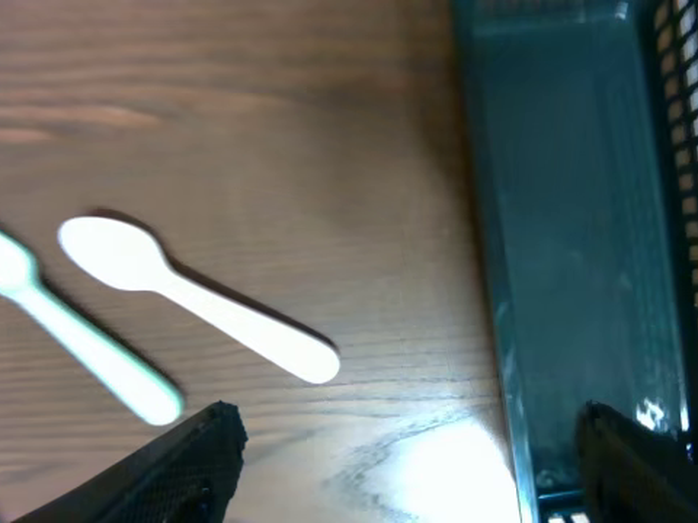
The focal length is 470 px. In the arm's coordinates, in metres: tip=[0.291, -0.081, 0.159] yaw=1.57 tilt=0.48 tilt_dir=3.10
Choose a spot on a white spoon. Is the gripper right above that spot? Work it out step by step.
White spoon: pixel (114, 249)
Where the gripper would land: (394, 329)
Error right in the picture ≈ -0.154 m
Error up in the picture ≈ 0.043 m
Picture right, in the arm's axes = (cos(yaw), sin(yaw)) = (cos(1.57), sin(1.57)) = (0.001, 1.000)
Picture up, in the arm's axes = (-sin(yaw), cos(yaw)) = (-1.000, 0.001)
Move = error right × picture right + error up × picture up = -0.154 × (0.001, 1.000) + 0.043 × (-1.000, 0.001) = (-0.043, -0.154) m
New position = tip + move = (0.291, -0.081) + (-0.043, -0.154) = (0.248, -0.235) m
Length of the move = √((-0.043)² + (-0.154)²) = 0.160 m
Lined up (within 0.02 m)? 0.160 ≥ 0.02, so no
